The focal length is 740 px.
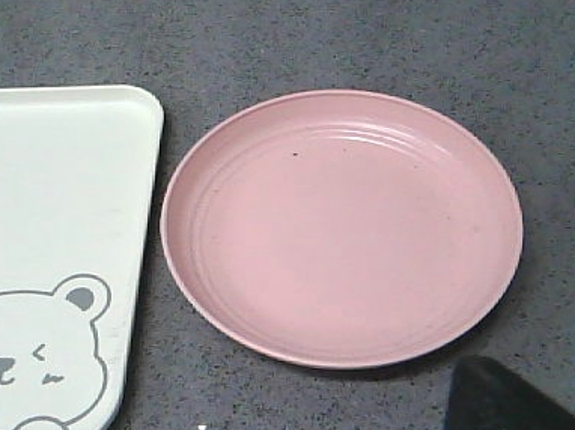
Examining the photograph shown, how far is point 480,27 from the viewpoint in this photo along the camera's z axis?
0.58 meters

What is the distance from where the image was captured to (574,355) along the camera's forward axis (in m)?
0.40

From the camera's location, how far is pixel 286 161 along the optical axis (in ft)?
1.58

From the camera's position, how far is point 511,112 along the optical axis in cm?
51.8

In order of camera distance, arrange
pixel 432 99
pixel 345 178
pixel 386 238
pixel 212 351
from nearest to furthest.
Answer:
pixel 212 351 → pixel 386 238 → pixel 345 178 → pixel 432 99

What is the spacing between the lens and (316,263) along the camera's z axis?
432mm

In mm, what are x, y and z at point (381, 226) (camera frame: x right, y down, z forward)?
(55, 7, 449)

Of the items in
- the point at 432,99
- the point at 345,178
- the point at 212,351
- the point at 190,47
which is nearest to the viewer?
the point at 212,351

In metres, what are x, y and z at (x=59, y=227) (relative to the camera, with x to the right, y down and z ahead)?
(-0.142, 0.008, 0.455)

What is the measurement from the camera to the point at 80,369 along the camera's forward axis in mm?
393

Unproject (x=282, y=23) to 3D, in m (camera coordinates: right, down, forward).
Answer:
(-0.004, -0.151, 0.593)

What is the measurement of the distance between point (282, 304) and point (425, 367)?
8.2 cm

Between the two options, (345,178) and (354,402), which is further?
(345,178)

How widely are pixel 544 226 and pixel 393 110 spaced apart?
11.4cm

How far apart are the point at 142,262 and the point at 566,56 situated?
338 mm

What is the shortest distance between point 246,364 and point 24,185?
7.76 inches

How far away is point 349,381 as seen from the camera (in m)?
0.39

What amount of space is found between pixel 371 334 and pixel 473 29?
288 mm

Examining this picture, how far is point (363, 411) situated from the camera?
38.1 cm

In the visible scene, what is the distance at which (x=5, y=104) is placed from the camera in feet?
1.73

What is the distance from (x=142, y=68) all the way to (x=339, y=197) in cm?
19.9

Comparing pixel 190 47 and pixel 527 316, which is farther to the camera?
pixel 190 47

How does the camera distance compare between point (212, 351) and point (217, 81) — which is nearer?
point (212, 351)
